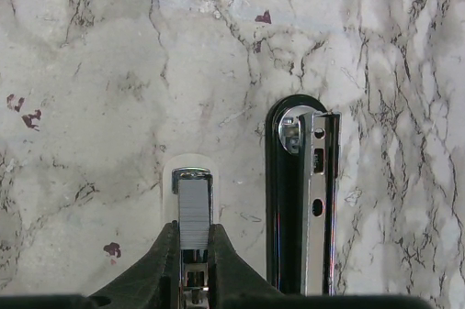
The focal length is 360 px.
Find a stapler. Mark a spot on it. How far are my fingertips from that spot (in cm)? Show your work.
Where the fingertips would meet: pixel (199, 233), depth ≈ 14.9 cm
Stapler: pixel (302, 211), depth ≈ 18.3 cm
Forward = object depth − fingertip depth = 18.3 − 14.9 = 3.4 cm
Right of the fingertips ≈ 5.1 cm
Down from the fingertips ≈ -0.7 cm
Straight-line distance = √(forward² + right² + down²) = √(3.4² + 5.1² + (-0.7)²) = 6.2 cm
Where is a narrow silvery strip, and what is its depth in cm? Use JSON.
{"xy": [192, 204], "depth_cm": 15.6}
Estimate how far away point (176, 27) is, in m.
0.193
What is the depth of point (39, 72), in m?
0.182
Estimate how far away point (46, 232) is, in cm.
18.6
